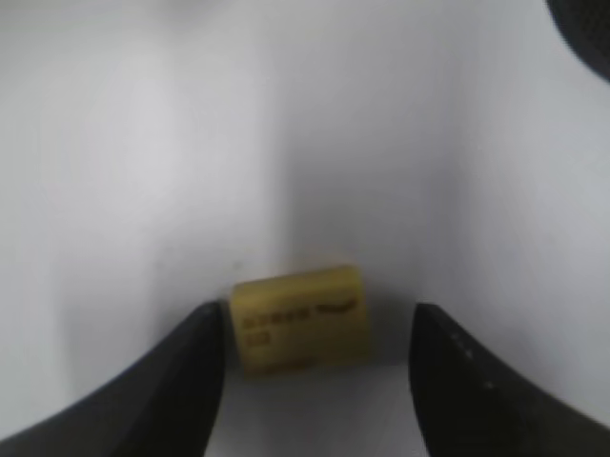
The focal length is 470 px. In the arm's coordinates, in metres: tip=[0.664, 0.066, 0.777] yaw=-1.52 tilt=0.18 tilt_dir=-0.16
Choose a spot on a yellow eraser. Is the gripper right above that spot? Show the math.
Yellow eraser: at (301, 321)
Spot straight below the gripper: (315, 339)
Error right in the image ≈ -0.004 m
Error up in the image ≈ 0.006 m
Image right, in the arm's axes = (cos(yaw), sin(yaw)) = (cos(-1.52), sin(-1.52)) = (0.051, -0.999)
Image up, in the arm's axes = (-sin(yaw), cos(yaw)) = (0.999, 0.051)
Move = error right * image right + error up * image up = -0.004 * (0.051, -0.999) + 0.006 * (0.999, 0.051) = (0.006, 0.004) m
New position = tip + move = (0.664, 0.066) + (0.006, 0.004) = (0.670, 0.070) m
Length of the move = sqrt(0.006^2 + 0.004^2) = 0.007 m
Lined up (within 0.02 m)? 0.007 < 0.02, so yes
